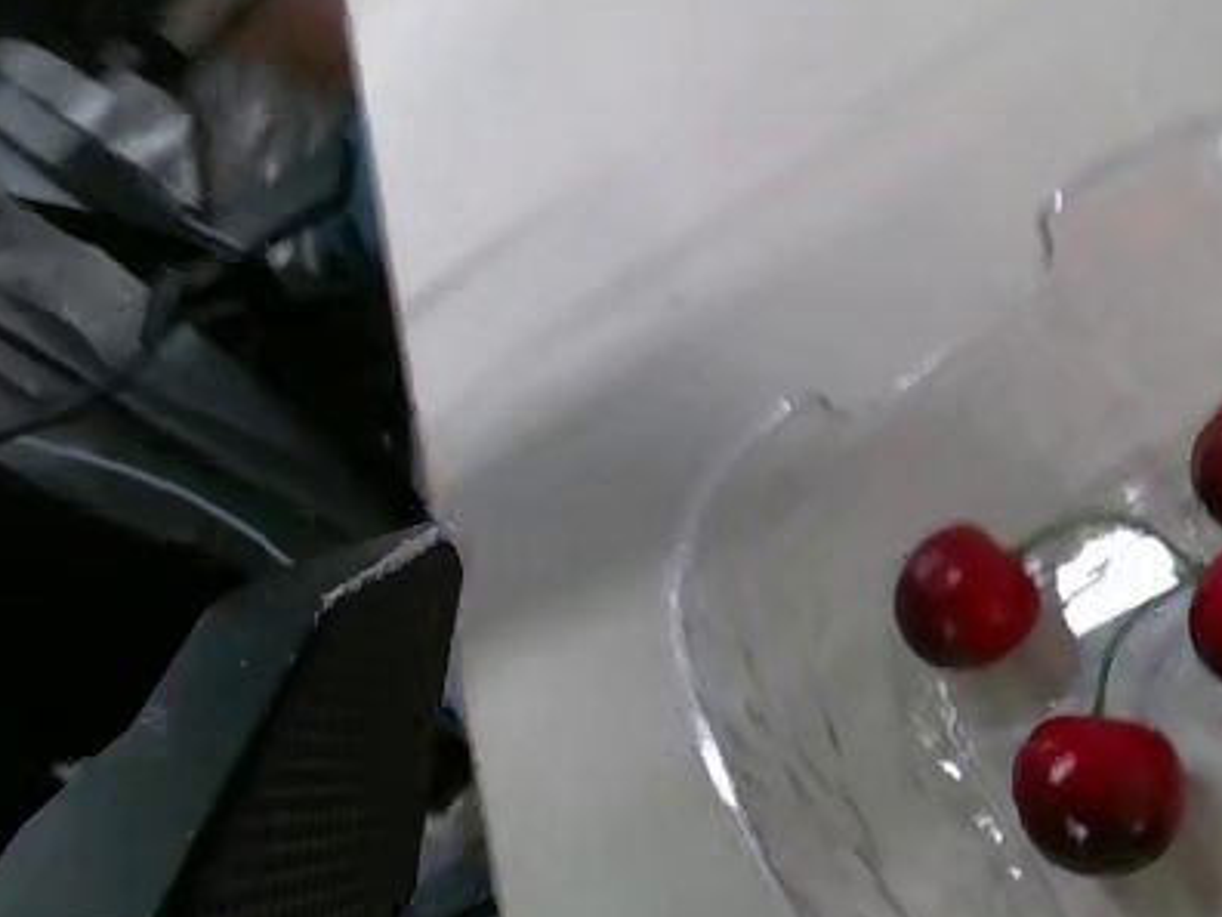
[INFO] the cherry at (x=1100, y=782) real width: 3.1 centimetres
